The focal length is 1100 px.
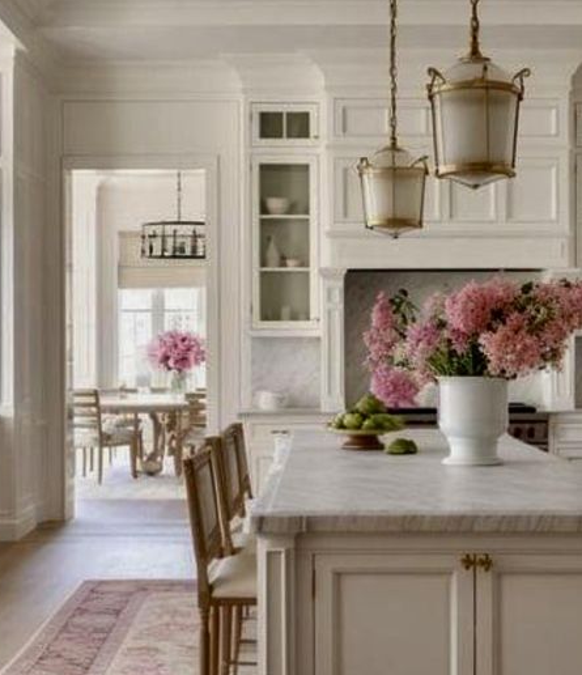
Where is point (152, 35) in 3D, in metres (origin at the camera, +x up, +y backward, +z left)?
(1.83, -6.80, 0.84)

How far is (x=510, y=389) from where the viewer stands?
24.2ft

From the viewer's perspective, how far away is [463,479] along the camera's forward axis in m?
3.35

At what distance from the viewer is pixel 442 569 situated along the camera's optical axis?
2780mm

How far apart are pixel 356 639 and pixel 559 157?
15.6ft

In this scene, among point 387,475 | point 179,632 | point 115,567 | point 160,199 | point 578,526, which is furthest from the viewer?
point 160,199

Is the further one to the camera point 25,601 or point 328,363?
point 328,363

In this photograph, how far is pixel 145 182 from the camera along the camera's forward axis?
1247 centimetres

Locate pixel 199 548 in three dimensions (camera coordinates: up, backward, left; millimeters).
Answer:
(-614, -3199, 265)

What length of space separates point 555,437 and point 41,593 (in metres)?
3.14

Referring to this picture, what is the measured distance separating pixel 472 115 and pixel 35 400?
4.61m

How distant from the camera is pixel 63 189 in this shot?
7.61 metres

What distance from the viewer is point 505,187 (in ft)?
22.5

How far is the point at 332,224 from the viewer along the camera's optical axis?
22.7ft

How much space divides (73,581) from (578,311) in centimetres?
351

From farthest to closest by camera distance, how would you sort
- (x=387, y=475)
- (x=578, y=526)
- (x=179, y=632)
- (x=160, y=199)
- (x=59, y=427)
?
1. (x=160, y=199)
2. (x=59, y=427)
3. (x=179, y=632)
4. (x=387, y=475)
5. (x=578, y=526)

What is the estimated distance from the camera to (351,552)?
280 cm

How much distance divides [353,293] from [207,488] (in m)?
4.09

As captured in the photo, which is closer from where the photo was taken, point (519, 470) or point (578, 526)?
point (578, 526)

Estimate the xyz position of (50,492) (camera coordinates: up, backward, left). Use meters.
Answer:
(-1.05, -7.54, 1.63)

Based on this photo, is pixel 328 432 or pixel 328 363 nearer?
pixel 328 432

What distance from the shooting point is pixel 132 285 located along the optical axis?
12.5 metres

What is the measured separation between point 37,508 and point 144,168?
2389 mm
